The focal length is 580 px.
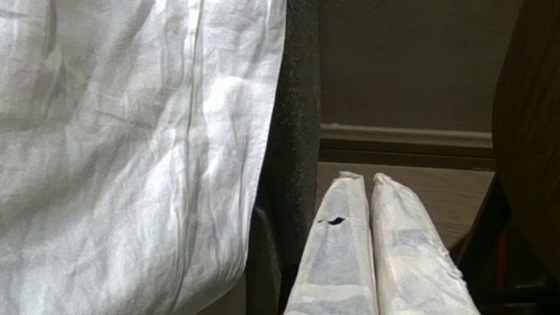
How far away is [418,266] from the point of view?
101mm

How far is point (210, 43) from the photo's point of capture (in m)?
0.255

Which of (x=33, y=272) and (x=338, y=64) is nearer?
(x=33, y=272)

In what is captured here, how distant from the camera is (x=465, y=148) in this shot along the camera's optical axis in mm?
1017

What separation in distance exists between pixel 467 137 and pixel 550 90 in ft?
2.390

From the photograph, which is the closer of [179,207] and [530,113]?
[179,207]

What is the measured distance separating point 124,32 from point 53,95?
0.160ft

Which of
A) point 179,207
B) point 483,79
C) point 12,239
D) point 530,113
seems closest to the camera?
point 12,239

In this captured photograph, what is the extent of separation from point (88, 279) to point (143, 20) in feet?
0.355

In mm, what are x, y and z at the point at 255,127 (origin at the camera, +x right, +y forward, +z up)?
(-9, 263, 13)

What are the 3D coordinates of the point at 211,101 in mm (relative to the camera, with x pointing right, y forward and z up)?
(-28, 253, 23)

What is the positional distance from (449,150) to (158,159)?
868 millimetres

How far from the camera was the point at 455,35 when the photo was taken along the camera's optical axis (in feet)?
2.674

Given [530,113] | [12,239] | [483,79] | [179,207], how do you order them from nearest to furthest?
[12,239] < [179,207] < [530,113] < [483,79]

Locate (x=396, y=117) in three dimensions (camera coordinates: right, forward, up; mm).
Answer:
(202, 991, 66)

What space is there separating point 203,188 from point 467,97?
0.769m

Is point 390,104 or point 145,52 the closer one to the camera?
point 145,52

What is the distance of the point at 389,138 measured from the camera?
3.368ft

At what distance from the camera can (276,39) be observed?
0.860ft

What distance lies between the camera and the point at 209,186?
0.245 meters

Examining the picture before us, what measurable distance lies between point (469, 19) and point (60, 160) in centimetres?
70.1

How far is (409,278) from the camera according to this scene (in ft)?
0.322

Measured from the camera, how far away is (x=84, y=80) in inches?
8.31
